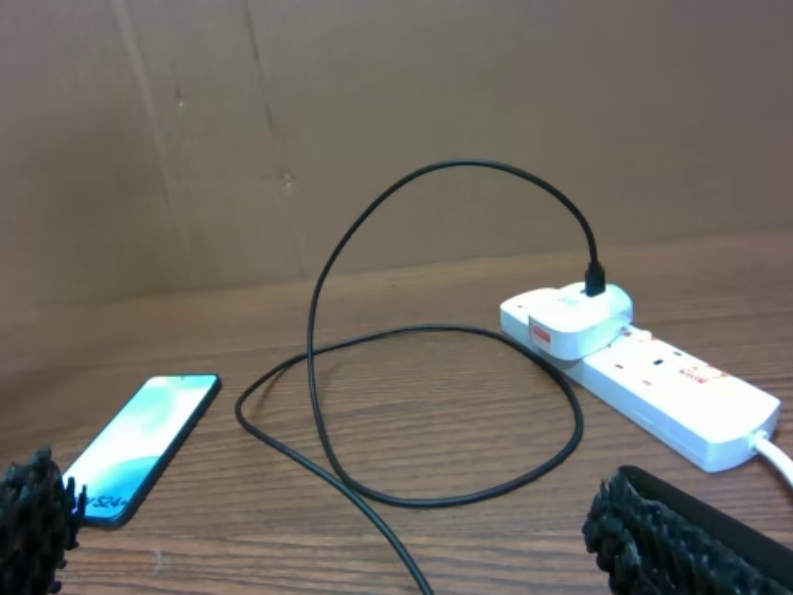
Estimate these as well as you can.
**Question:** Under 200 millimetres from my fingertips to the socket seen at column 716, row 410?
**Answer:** no

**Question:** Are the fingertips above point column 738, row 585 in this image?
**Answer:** yes

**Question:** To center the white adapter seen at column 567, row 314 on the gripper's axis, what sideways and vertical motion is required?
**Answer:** 150 millimetres right / 94 millimetres down

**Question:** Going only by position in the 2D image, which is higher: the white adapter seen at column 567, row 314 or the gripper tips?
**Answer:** the white adapter seen at column 567, row 314

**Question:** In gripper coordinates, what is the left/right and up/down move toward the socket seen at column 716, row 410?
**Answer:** 209 millimetres right / 114 millimetres down

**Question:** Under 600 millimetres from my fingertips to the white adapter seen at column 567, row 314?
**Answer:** yes

